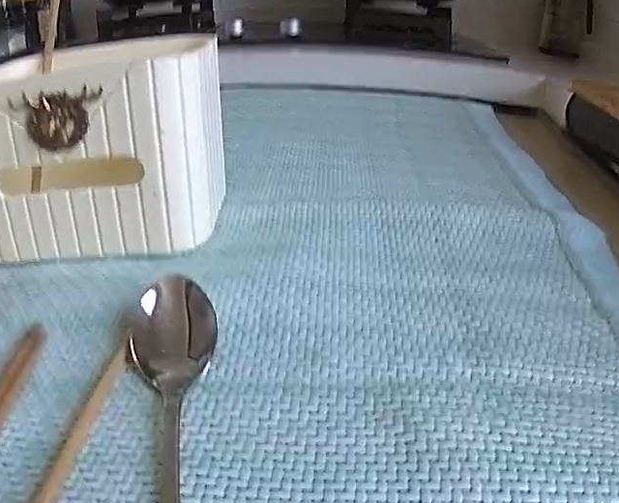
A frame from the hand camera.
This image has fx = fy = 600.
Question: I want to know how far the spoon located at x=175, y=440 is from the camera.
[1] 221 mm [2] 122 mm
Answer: [1] 221 mm

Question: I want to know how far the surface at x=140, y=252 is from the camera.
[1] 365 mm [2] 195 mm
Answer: [1] 365 mm

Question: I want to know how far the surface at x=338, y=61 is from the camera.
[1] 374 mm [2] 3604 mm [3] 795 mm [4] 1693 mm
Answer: [3] 795 mm

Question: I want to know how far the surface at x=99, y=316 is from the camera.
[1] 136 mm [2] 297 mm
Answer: [2] 297 mm

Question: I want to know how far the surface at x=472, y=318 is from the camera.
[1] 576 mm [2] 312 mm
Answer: [2] 312 mm

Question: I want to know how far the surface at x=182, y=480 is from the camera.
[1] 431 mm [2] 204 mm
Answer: [2] 204 mm

